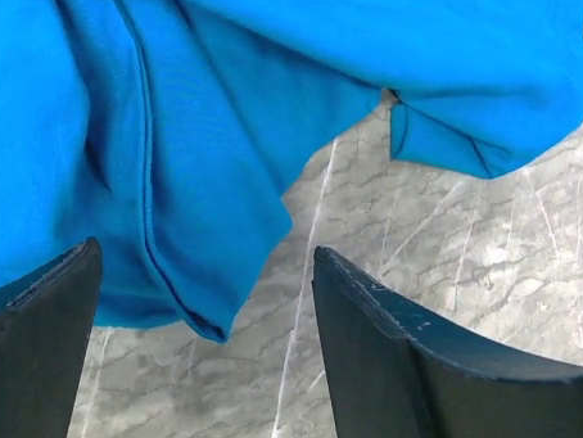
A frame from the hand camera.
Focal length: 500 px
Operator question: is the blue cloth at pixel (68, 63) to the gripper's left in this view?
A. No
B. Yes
B
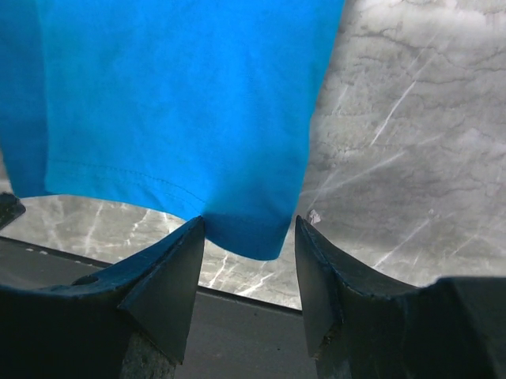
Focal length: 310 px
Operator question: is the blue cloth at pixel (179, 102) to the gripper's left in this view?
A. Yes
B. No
A
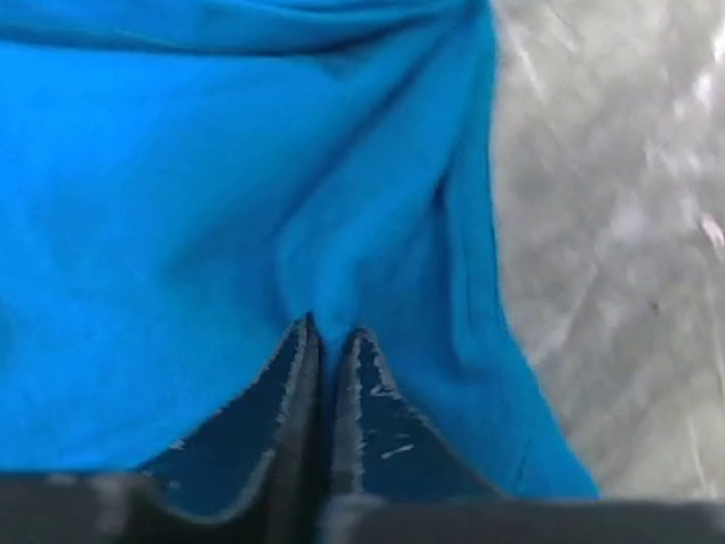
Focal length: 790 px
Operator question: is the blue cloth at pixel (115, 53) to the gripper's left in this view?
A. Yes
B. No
A
